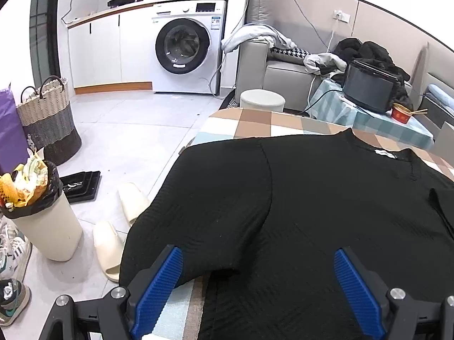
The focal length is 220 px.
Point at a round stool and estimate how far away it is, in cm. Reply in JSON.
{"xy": [262, 100], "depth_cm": 133.8}
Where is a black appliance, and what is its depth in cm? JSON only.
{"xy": [368, 84], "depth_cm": 91.0}
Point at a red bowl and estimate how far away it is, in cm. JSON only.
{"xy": [402, 114], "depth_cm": 94.8}
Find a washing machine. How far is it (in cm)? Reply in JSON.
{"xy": [187, 47], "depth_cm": 159.8}
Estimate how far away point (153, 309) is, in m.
0.074
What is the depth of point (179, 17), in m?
1.360
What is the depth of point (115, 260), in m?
0.630
